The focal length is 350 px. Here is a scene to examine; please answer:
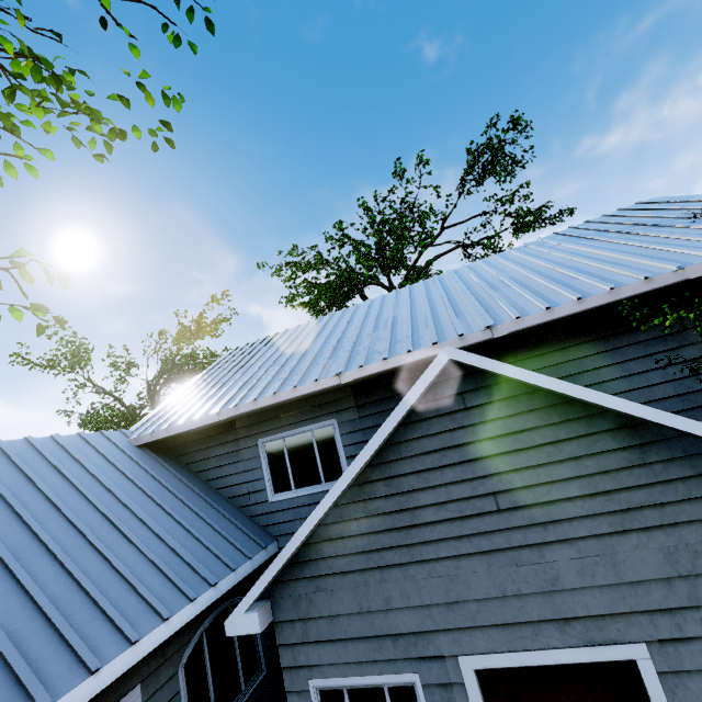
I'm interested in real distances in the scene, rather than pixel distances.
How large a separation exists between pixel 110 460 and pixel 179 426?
4.75ft

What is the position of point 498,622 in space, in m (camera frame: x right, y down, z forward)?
(1.53, 2.82, 3.64)

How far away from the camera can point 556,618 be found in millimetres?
3492

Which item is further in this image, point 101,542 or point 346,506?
point 101,542

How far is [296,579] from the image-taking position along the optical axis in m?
4.40

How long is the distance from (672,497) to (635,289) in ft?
12.2

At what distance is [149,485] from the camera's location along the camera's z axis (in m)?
7.40

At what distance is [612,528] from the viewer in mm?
3467

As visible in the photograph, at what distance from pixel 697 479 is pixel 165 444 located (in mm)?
9876

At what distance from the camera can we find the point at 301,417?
7.89 metres

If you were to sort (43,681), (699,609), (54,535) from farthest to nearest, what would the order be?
(54,535) > (43,681) > (699,609)

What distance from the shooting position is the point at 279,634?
435cm

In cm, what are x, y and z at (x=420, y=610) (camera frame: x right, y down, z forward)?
(77, 288, 389)

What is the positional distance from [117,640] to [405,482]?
13.4ft

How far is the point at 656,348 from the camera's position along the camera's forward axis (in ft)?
19.7

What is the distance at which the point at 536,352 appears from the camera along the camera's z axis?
21.6ft

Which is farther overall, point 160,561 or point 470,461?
point 160,561

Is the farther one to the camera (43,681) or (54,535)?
(54,535)

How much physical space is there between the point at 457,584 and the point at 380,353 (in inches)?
169

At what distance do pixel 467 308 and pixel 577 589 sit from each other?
5425 millimetres

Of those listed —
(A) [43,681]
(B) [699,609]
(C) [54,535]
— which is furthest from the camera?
(C) [54,535]

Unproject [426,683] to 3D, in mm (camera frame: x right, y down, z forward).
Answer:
(810, 3590, 3785)

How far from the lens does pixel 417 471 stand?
411 centimetres
